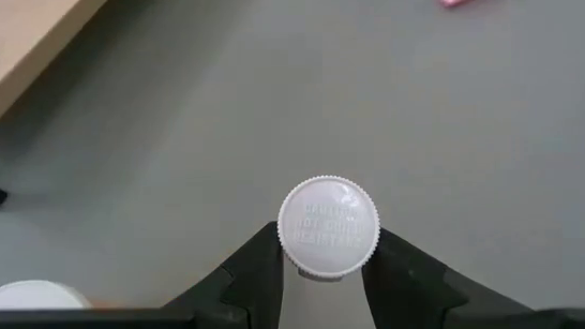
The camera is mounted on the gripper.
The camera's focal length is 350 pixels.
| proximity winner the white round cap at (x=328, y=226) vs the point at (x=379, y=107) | the white round cap at (x=328, y=226) |
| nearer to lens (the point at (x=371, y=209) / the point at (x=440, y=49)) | the point at (x=371, y=209) |
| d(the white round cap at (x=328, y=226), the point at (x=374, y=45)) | 18.7 cm |
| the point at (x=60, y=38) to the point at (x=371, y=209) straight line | 17.4 cm |
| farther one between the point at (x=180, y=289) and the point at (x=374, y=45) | the point at (x=374, y=45) |
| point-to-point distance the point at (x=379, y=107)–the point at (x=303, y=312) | 12.8 cm |
